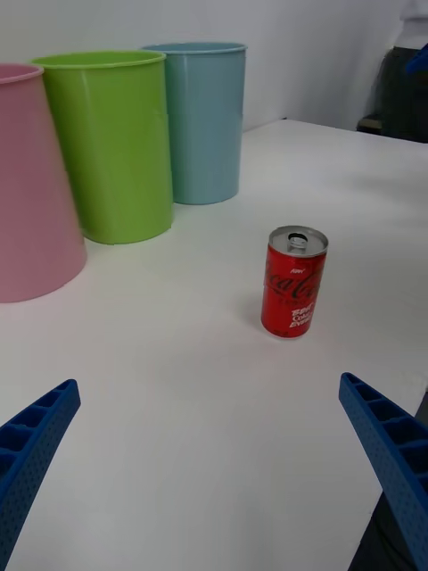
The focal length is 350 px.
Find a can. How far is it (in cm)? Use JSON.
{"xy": [294, 281], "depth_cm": 30.6}
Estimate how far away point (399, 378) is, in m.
0.311
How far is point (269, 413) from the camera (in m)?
0.287
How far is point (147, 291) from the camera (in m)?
0.424
